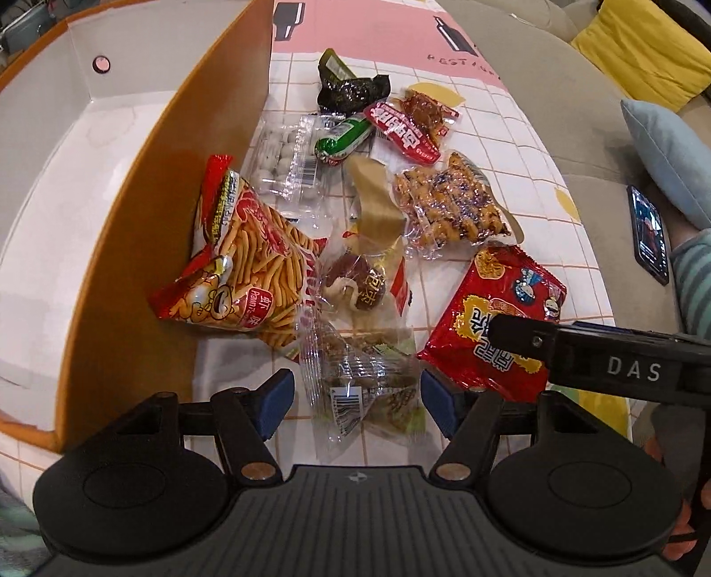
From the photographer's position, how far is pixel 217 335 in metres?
0.181

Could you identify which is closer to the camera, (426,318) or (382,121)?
(426,318)

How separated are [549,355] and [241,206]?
152 mm

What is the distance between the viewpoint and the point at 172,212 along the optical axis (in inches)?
4.43

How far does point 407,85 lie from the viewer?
30.9cm

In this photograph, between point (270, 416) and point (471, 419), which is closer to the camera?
point (471, 419)

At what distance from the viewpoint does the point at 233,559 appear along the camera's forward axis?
0.035m

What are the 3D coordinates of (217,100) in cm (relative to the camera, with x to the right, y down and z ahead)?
(-6.9, -9.7, 13.2)

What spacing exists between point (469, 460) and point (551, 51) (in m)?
0.890

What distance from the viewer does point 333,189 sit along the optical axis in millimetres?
222

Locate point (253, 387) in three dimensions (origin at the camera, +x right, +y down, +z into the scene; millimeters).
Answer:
(-58, 50, 176)

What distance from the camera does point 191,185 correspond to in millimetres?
127

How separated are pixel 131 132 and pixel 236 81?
15.0cm

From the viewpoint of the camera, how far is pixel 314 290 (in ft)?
0.574

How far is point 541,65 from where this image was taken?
0.460 metres

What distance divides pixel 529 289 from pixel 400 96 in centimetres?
23.3

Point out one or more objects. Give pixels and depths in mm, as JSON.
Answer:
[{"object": "prawn-stick bag", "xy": [250, 258], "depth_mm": 143}, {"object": "green sausage", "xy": [345, 140], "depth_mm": 216}, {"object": "dark seaweed packet", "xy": [347, 89], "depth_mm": 248}, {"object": "red packet", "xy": [402, 131], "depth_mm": 240}, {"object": "orange box", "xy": [134, 231], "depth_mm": 86}]

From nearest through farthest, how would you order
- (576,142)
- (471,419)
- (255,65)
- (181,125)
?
(471,419) → (181,125) → (255,65) → (576,142)
